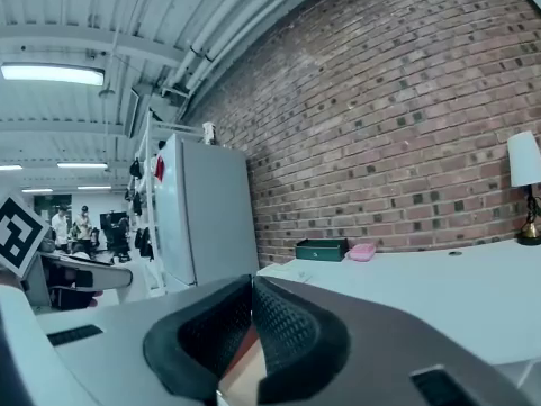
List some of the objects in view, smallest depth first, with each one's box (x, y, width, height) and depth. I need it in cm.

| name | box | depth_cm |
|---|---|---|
| pink object | [348, 244, 28, 18] | 67.2 |
| green box | [296, 238, 53, 24] | 81.5 |
| white refrigerator | [154, 135, 105, 156] | 98.9 |
| white metal rack | [135, 111, 67, 185] | 144.3 |

